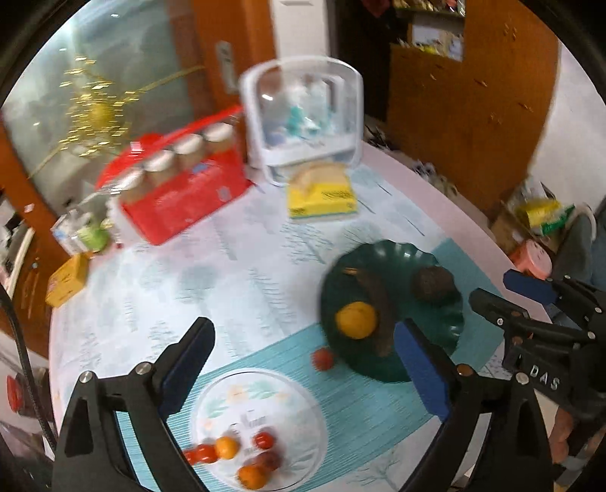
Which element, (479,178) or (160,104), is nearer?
(160,104)

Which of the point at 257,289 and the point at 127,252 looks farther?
the point at 127,252

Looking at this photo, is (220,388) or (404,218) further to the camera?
(404,218)

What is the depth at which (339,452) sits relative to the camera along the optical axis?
22.7cm

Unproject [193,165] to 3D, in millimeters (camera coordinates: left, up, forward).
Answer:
(211, 179, 396)

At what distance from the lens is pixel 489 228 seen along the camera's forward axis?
133.2 cm

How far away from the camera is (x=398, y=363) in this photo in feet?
0.94

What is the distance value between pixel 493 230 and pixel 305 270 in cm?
156.8

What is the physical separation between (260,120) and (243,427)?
533 mm

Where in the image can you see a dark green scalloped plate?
(428, 261)

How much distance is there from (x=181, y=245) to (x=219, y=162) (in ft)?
0.65

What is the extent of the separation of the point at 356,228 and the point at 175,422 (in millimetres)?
483

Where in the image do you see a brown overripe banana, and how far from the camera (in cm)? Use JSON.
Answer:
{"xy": [373, 299], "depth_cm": 32.6}

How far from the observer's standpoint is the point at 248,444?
24.0 cm

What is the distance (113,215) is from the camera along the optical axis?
16.73 inches

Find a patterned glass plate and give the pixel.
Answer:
(258,394)

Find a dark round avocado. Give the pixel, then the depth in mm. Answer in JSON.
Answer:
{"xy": [432, 284], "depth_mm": 307}

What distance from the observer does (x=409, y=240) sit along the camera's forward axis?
42.5 centimetres

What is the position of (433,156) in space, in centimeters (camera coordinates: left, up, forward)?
(-112.2, 85.4, 161.6)

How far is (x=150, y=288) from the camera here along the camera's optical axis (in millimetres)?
405

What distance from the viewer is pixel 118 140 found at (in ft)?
1.33
